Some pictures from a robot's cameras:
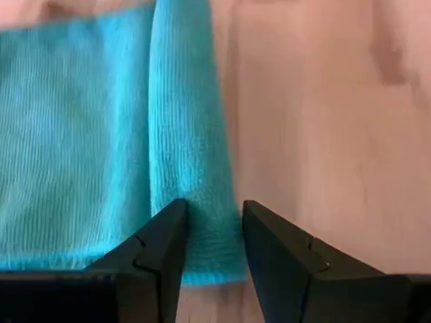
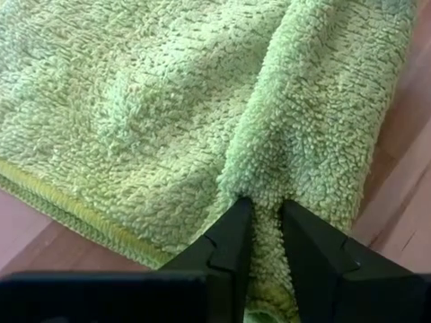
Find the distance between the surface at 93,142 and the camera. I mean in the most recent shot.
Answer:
0.112 m
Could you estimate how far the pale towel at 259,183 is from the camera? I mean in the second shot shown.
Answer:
0.097 m
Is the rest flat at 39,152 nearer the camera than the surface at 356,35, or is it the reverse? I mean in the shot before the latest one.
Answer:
The rest flat at 39,152
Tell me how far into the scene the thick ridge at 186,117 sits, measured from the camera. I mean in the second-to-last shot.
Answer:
0.117 m
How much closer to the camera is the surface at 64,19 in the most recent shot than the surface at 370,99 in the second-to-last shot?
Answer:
0.032 m
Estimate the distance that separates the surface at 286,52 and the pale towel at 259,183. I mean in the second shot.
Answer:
0.051 m
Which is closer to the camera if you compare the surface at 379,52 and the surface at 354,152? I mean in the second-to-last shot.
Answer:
The surface at 354,152
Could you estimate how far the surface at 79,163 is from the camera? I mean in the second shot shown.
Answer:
0.111 m
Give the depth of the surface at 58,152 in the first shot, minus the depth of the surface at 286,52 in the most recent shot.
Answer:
0.028 m
